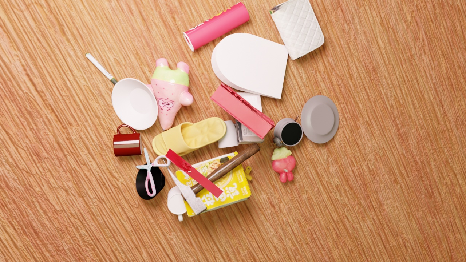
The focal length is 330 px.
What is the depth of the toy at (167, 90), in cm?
110.6
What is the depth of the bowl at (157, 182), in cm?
113.7
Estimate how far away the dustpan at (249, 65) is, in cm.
115.9
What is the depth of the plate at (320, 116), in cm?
122.8
